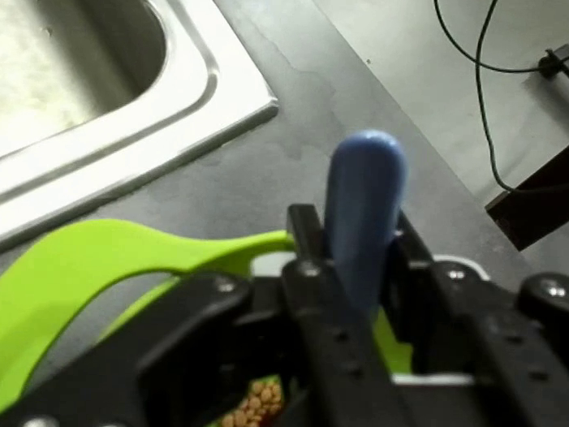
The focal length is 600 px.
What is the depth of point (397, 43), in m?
1.56
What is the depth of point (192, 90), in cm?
32.3
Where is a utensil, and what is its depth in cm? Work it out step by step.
Pixel: (366, 178)
Edge pixels: (323, 218), (397, 226)
Size in pixels = √((397 - 323)² + (226 - 218)²) = 74 px
Actual size ≈ 1.9 cm
Depth = focal length · actual size / size in pixels = 600 · 1.9 / 74 = 15.4 cm
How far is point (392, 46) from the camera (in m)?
1.55
